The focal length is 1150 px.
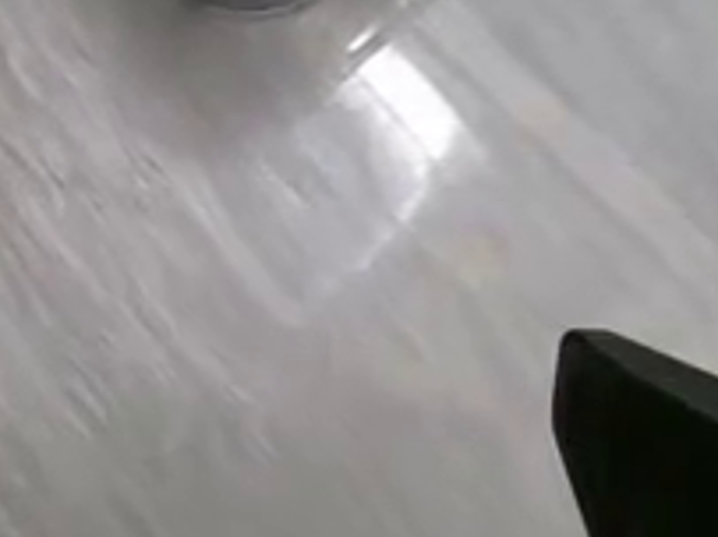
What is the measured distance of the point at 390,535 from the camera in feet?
0.817

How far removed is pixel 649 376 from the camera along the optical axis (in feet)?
0.324

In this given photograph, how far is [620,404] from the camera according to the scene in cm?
10.1

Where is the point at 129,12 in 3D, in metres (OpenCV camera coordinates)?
(-0.053, -0.059, 0.256)

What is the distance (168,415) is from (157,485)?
15 millimetres

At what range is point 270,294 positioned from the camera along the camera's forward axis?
0.252 metres

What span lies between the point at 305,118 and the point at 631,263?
76 millimetres

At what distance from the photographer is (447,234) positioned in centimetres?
25.7

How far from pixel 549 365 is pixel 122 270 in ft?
0.306

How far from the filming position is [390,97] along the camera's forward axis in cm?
25.9

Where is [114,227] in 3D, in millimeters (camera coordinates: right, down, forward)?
(-55, -9, 251)

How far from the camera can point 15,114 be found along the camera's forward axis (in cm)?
25.1

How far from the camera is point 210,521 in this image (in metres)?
0.246

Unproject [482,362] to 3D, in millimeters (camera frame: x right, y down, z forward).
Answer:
(25, 19, 254)

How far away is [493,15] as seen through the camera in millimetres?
263

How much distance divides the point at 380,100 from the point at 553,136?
3.8 cm
